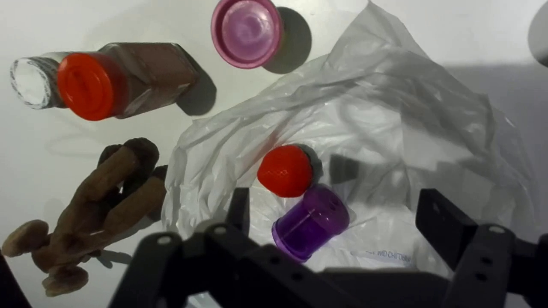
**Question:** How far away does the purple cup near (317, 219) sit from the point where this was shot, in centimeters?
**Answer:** 25.6

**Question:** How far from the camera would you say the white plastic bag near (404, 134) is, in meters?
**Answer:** 0.250

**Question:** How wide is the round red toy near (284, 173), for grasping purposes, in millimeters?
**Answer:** 45

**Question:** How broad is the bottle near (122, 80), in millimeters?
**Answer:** 50

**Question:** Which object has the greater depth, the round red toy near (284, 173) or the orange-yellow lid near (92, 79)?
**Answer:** round red toy

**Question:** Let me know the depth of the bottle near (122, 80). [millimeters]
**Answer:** 205

